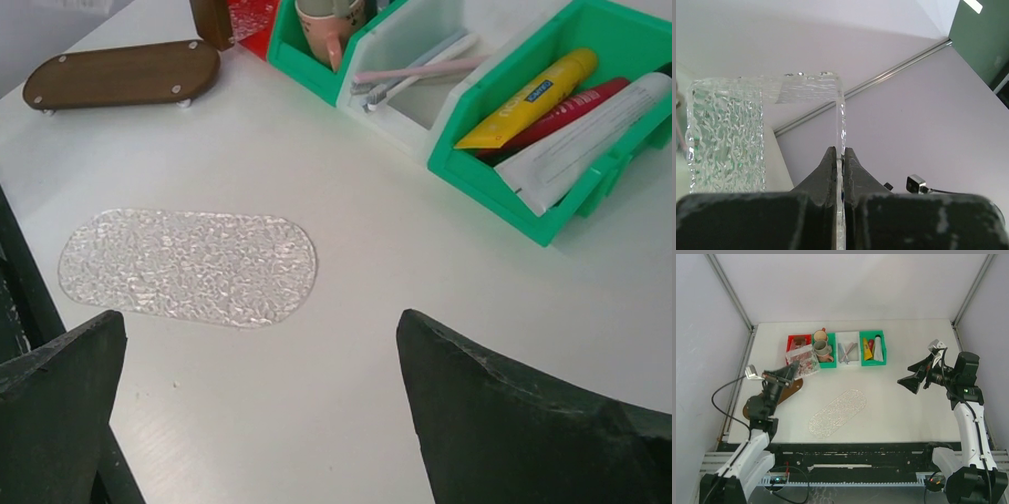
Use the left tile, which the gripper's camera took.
Range to the toothbrushes @ column 410, row 76? No need to be exact. Answer in a sentence.
Answer: I'd estimate 45 cm.
Given the gripper's current pointing direction, how far ahead of the fingertips is the green bin @ column 502, row 200? No need to be exact. Answer in a sentence.
Answer: It's 19 cm.
What is the remaining forward travel for the fingers to reach the toothpaste tubes @ column 563, row 110? No need to be exact. Tell me briefly.
Answer: Something like 27 cm.
What's the left-right separation from the fingertips to the toothbrushes @ column 410, row 76? No need to be exact. Tell me briefly.
Answer: 14 cm to the right or so.
